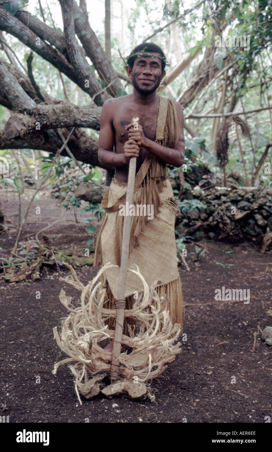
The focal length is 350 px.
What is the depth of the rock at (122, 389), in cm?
165.0
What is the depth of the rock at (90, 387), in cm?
166.1
